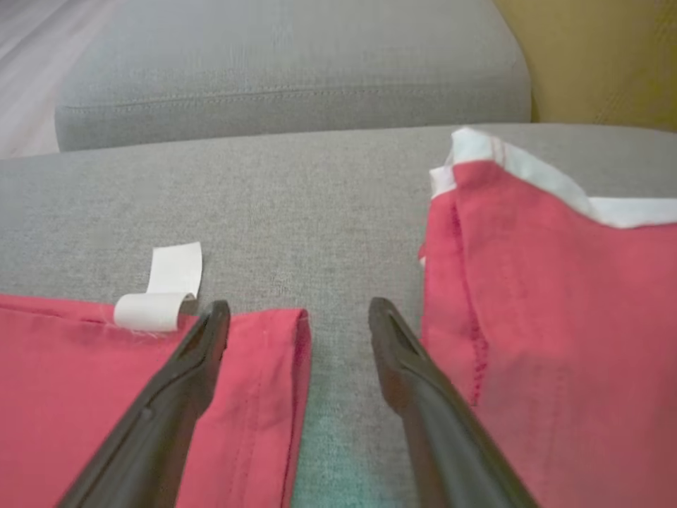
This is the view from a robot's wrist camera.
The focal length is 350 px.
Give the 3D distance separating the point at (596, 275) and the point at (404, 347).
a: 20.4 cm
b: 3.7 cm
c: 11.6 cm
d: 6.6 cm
d
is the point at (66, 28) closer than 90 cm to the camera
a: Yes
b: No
b
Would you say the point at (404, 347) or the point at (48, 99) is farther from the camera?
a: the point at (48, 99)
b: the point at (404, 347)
a
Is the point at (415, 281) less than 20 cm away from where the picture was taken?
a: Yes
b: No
a
